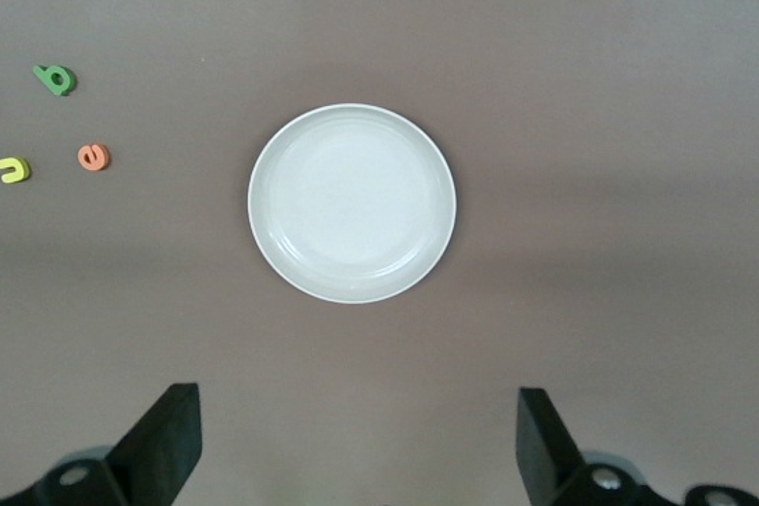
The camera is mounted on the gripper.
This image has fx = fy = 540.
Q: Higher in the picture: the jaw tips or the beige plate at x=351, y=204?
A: The beige plate at x=351, y=204.
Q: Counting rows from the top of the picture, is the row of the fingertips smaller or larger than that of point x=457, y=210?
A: Larger.
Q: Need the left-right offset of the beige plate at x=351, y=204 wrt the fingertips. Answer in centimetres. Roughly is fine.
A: 3 cm to the left.
